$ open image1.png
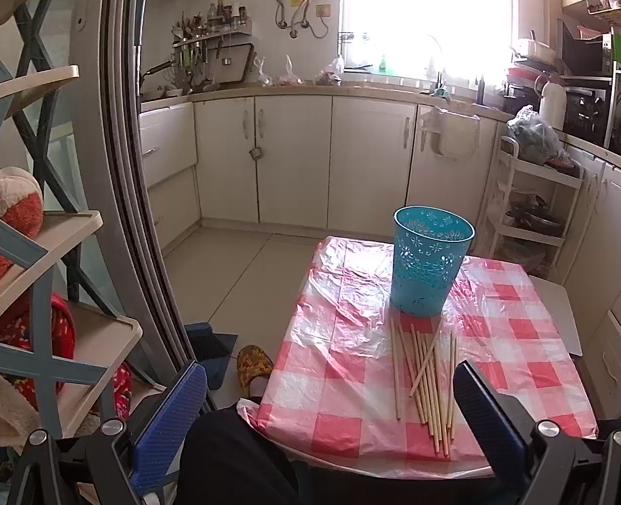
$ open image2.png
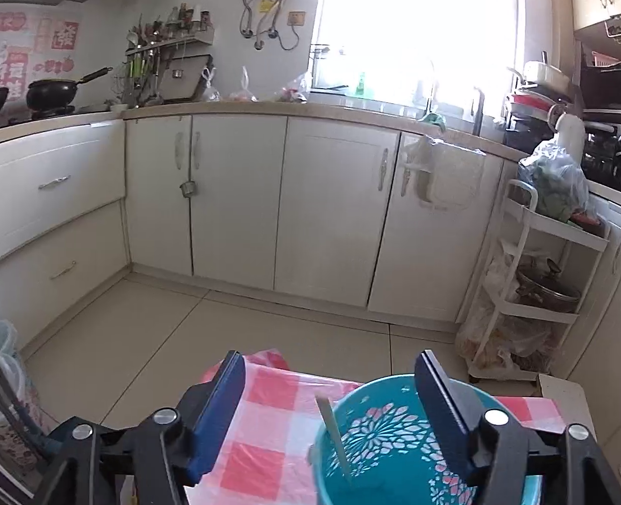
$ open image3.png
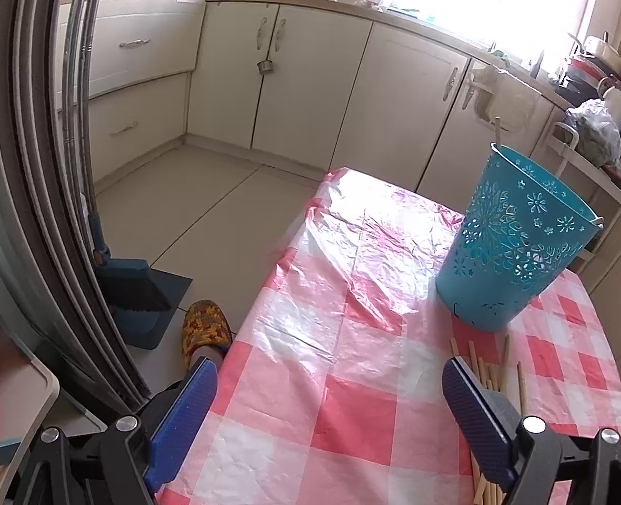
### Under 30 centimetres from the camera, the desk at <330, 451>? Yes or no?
Yes

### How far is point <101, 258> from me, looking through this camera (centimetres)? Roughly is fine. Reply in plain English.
Relative to the camera, point <101, 258> sits at a depth of 48 centimetres.

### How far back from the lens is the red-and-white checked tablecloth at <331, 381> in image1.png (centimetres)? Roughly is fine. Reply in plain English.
Relative to the camera, the red-and-white checked tablecloth at <331, 381> in image1.png sits at a depth of 38 centimetres.

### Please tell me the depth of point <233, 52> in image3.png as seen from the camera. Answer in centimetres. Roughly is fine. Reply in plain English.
Point <233, 52> in image3.png appears at a camera distance of 107 centimetres.

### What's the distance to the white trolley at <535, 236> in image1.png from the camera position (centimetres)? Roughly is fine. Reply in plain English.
From where the picture was taken, the white trolley at <535, 236> in image1.png is about 103 centimetres away.

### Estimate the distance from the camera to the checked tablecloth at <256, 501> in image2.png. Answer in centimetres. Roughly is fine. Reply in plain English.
The estimated depth of the checked tablecloth at <256, 501> in image2.png from the camera is 21 centimetres.

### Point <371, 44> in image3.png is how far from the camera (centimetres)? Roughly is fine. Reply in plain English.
The camera depth at point <371, 44> in image3.png is 93 centimetres.

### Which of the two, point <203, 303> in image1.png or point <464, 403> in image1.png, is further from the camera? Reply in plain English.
Ranking point <203, 303> in image1.png and point <464, 403> in image1.png by depth, the farther comes out as point <203, 303> in image1.png.

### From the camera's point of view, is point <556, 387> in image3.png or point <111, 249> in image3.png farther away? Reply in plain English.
Comparing point <111, 249> in image3.png with point <556, 387> in image3.png, the object at greater depth is point <111, 249> in image3.png.

